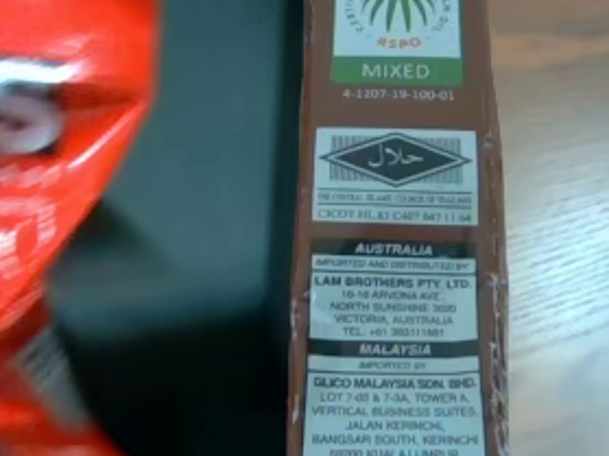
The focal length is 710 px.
farther from lens, the surface at (265, 304) or the surface at (420, 328) ... the surface at (265, 304)
the surface at (385, 64) depth value ... 8.2 centimetres
line length the surface at (265, 304) to the surface at (496, 332) ... 21.6 centimetres
Euclidean distance the surface at (385, 64) to the surface at (166, 302) ... 19.6 centimetres
camera depth of the surface at (166, 302) ... 26.3 centimetres
